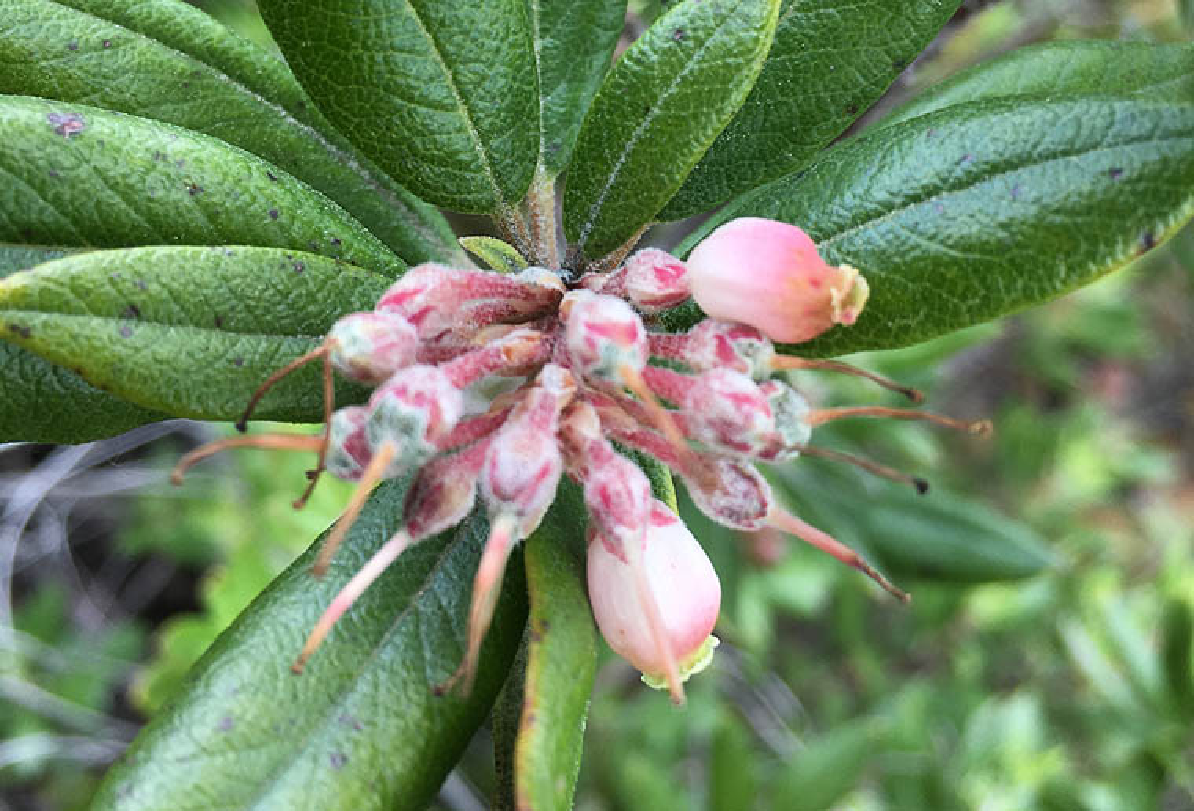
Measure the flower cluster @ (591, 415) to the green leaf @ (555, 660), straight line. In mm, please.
15 mm

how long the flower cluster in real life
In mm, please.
49 mm

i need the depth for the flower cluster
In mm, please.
95 mm

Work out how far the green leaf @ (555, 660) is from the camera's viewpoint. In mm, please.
91 mm

